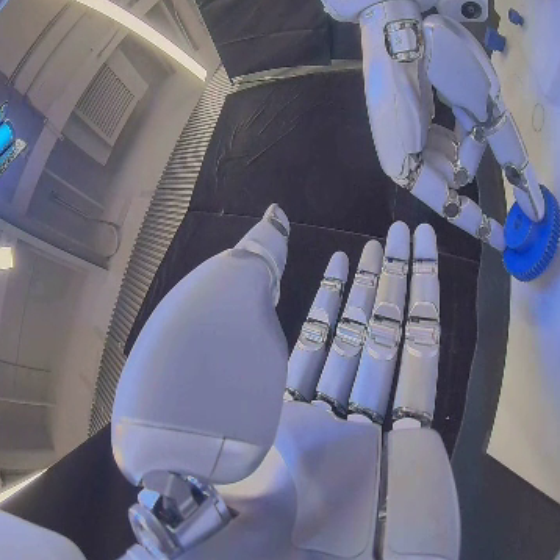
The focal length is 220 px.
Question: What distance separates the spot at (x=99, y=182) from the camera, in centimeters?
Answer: about 122.8 cm

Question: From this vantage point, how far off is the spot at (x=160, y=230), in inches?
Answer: about 45.1 in

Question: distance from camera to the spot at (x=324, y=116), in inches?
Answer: about 35.8 in

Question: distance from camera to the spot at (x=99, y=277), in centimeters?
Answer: about 116.6 cm

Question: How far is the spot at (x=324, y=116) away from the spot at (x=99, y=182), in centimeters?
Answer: about 165.1 cm

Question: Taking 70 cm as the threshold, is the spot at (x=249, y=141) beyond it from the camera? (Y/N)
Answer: Y

